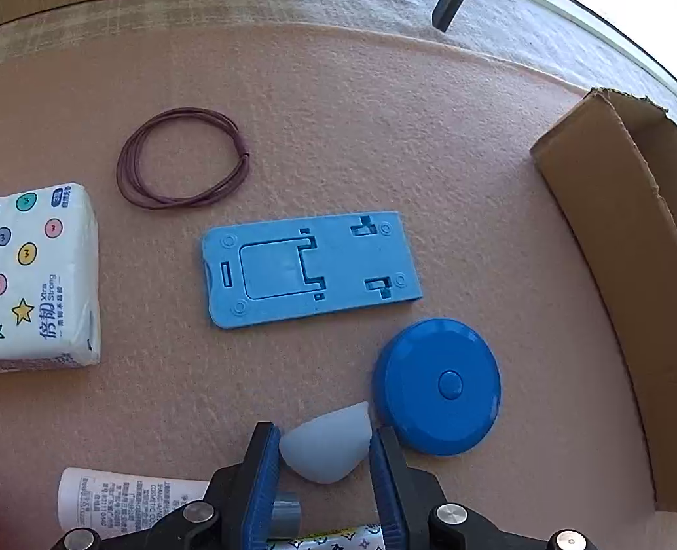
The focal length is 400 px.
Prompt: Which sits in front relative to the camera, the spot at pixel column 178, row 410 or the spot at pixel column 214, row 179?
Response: the spot at pixel column 178, row 410

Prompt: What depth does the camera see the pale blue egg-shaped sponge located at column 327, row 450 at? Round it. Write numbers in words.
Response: five inches

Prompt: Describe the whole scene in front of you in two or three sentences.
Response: Several small items are spread over a pinkish-tan fabric surface, including a coiled dark cord, a white tissue pack with colourful designs, a flat light blue plastic stand, a round blue object with a central button and a white tube with printed text. My gripper's fingers are at the bottom, on either side of a pale, rounded object with a pointed end. An open cardboard box stands at the right edge.

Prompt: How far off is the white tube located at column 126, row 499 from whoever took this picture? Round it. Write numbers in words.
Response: four inches

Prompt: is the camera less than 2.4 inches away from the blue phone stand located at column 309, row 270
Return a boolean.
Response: false

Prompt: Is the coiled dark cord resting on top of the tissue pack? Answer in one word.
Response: No

